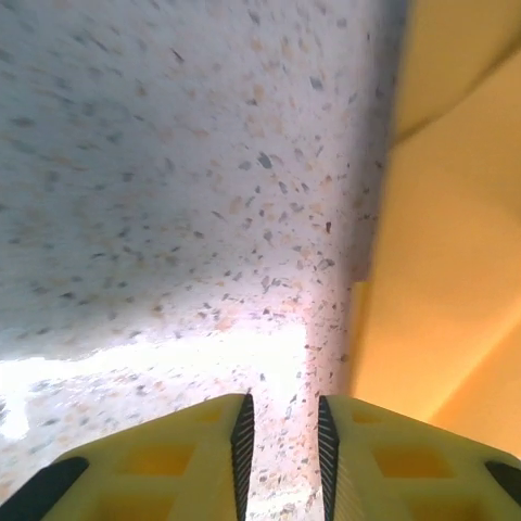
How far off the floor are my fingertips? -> 0.042 m
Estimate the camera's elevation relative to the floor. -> 0.115 m
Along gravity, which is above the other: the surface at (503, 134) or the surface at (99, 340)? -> the surface at (503, 134)
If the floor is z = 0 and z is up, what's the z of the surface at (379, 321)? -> 0.015 m
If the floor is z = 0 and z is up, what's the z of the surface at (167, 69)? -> 0.000 m
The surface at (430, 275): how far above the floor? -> 0.023 m
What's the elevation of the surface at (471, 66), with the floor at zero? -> 0.030 m
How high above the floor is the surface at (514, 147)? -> 0.036 m
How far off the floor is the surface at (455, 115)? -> 0.028 m
